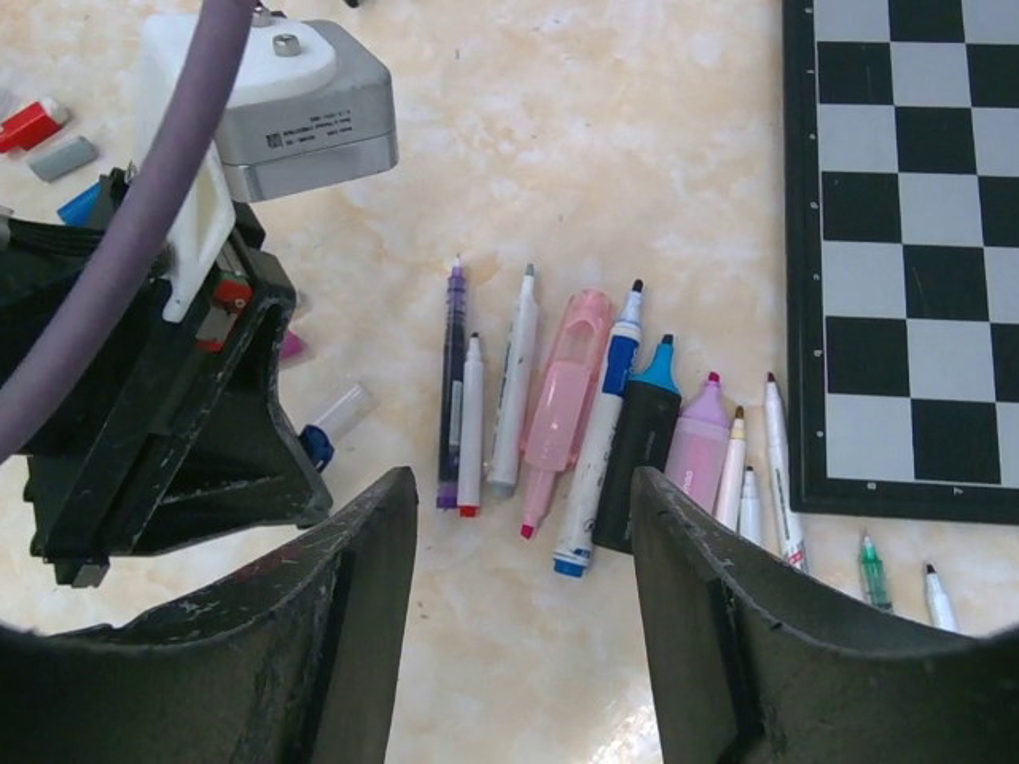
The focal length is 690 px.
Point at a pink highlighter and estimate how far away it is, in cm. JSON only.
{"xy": [554, 428], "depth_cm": 30.8}
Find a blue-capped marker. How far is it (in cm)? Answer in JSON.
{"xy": [624, 338], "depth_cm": 31.4}
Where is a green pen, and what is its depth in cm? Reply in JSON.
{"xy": [873, 569], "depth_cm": 29.4}
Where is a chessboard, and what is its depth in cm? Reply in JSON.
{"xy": [1005, 120], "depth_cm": 32.1}
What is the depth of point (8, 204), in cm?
36.4
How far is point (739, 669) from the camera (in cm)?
7.3
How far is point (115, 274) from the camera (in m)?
0.112
